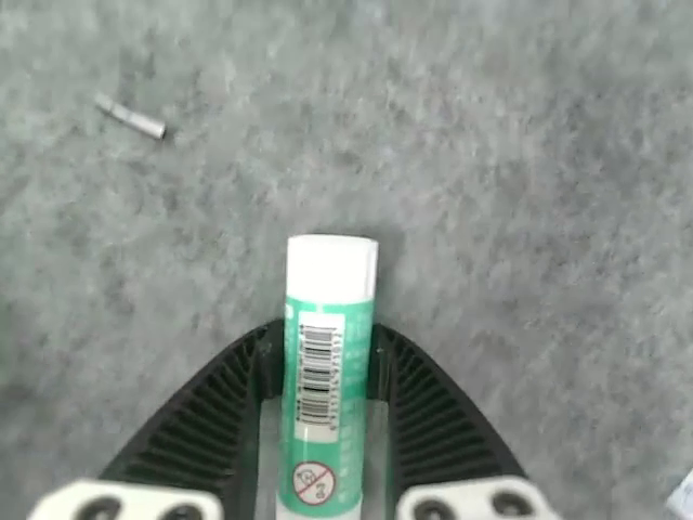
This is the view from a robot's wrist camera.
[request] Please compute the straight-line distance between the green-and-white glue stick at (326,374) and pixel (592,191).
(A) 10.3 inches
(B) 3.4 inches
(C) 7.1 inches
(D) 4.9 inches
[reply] B
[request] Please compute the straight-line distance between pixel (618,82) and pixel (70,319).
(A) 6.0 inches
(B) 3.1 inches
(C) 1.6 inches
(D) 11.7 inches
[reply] A
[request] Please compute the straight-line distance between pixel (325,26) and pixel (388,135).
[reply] 1.2 inches
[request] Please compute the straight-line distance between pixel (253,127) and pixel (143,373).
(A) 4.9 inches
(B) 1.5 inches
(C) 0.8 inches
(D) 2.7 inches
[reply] D
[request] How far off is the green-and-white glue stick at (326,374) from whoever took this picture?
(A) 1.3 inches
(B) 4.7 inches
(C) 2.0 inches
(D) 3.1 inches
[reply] B
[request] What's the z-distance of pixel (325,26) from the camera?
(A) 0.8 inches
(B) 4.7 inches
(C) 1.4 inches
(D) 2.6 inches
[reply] B
